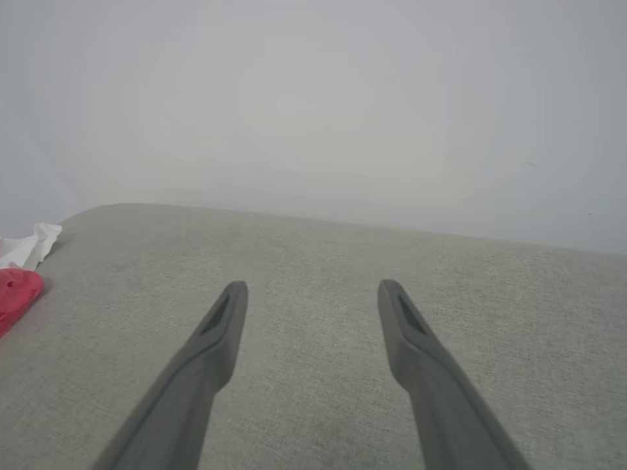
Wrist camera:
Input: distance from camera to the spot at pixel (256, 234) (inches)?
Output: I'd say 15.5 inches.
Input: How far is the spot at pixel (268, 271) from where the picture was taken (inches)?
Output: It's about 12.9 inches away.
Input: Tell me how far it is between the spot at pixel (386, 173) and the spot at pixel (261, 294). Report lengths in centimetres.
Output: Best guess: 30.1 centimetres.
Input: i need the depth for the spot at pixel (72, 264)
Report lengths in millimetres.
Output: Maybe 410 millimetres.
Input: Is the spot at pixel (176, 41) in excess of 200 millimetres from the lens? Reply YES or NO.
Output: YES
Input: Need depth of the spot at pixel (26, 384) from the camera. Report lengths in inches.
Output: The camera is 10.3 inches from the spot at pixel (26, 384).
